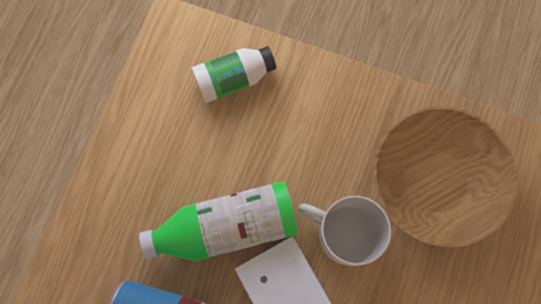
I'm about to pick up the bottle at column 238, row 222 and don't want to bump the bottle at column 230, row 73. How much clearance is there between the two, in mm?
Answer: 119
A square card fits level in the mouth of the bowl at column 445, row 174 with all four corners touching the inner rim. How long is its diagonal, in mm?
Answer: 154
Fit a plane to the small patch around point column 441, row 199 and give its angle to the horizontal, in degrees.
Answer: 0
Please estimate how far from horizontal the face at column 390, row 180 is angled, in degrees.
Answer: 39
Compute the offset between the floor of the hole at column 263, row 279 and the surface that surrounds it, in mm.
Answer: 10
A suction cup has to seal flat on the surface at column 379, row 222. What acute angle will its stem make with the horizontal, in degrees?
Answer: 3
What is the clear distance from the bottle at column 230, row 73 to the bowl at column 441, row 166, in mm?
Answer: 153
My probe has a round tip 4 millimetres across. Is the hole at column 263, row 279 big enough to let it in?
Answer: Yep.
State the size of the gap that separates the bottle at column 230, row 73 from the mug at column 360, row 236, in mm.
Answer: 158
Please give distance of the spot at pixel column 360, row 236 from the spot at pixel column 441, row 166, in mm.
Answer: 129
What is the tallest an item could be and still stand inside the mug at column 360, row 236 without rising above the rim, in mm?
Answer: 58
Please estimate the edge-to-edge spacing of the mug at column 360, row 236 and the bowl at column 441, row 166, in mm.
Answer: 5
